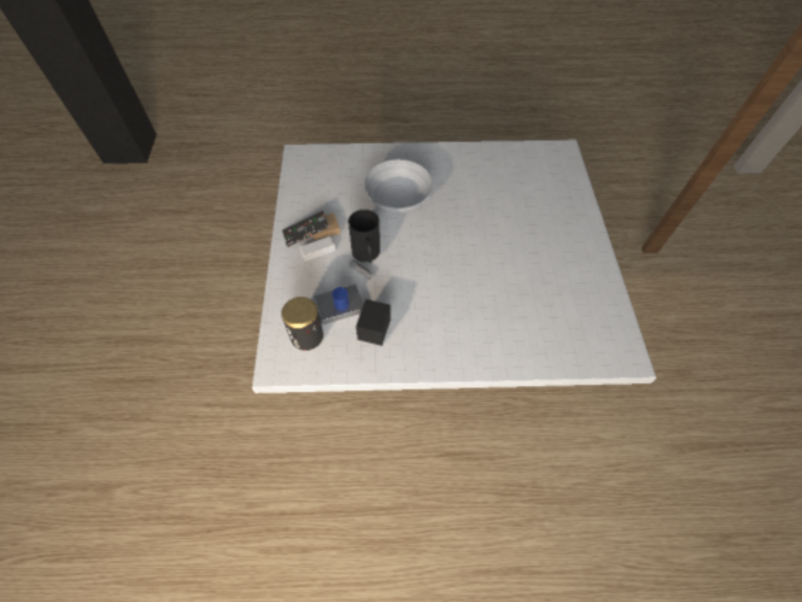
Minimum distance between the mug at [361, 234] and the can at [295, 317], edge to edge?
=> 18.5 centimeters
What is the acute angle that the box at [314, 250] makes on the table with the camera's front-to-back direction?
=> 62°
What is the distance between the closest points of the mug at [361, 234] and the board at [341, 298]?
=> 6.1 centimeters
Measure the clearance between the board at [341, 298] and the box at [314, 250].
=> 11.9 centimeters
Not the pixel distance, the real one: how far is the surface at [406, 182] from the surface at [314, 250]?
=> 33.6 centimeters
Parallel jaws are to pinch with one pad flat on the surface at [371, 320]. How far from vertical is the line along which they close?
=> 0°
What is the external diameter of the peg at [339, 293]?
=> 3.5 centimeters
